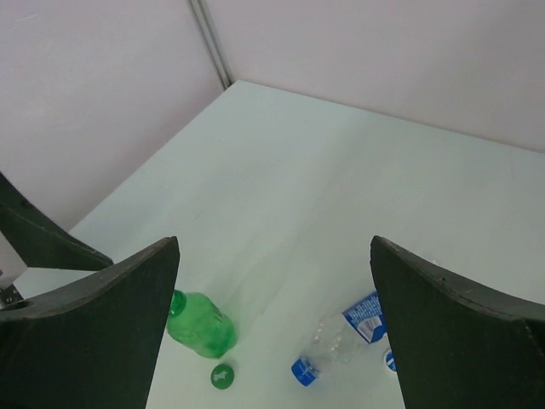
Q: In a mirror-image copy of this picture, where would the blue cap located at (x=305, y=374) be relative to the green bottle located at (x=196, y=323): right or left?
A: left
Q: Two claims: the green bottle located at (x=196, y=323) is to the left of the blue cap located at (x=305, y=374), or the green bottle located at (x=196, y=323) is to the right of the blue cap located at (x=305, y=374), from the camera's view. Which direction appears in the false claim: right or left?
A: right
